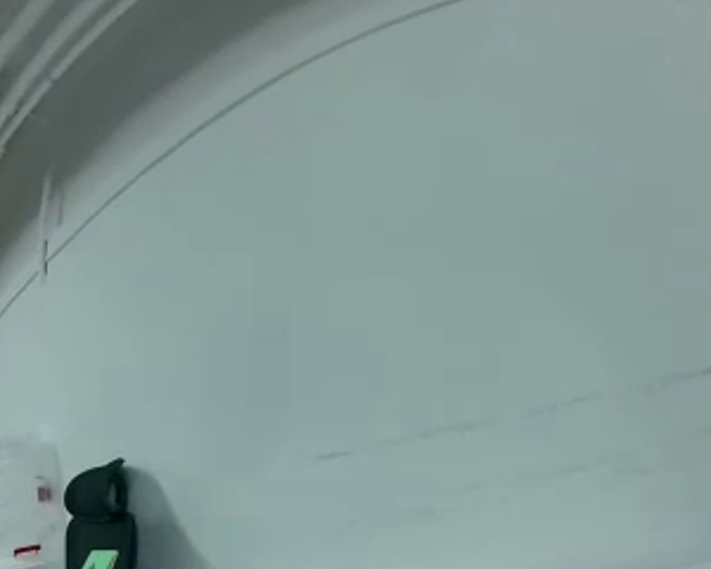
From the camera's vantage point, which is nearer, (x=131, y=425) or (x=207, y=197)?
(x=131, y=425)

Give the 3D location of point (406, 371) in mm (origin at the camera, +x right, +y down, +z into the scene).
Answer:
(98, 158, 664)

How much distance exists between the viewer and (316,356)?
2.405ft

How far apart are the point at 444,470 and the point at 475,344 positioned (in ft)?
0.761

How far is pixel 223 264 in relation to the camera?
2.990 feet

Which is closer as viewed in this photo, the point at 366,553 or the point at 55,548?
the point at 366,553

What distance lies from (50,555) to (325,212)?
1.476 metres

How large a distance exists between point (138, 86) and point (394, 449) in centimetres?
192.4

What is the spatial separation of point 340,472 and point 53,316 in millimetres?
1377

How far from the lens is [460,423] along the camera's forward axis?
596mm

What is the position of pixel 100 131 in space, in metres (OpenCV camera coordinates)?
(-1.196, -0.844, 1.556)

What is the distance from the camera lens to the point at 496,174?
2.467ft

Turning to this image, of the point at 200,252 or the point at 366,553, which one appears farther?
the point at 200,252

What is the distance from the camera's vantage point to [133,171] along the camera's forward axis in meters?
1.247

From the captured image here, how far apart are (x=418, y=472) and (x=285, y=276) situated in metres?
0.513

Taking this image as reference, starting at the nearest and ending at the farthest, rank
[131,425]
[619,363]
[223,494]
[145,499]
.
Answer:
[619,363], [223,494], [145,499], [131,425]

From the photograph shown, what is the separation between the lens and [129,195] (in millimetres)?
1209

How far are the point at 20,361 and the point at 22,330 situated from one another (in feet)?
0.513

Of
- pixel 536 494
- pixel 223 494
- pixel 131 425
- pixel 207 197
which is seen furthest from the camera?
pixel 207 197

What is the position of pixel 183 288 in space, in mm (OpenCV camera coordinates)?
(-469, -9, 938)

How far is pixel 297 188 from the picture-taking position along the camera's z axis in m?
0.911

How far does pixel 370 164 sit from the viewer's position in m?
0.863

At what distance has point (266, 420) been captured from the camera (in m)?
0.716
